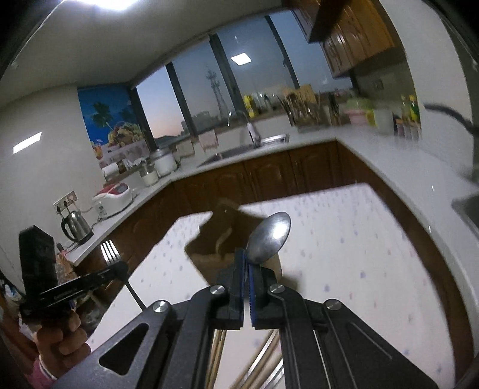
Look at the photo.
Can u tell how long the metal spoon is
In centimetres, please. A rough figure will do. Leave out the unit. 4
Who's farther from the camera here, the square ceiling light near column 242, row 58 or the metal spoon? square ceiling light
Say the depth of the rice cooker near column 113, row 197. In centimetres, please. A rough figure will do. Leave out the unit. 107
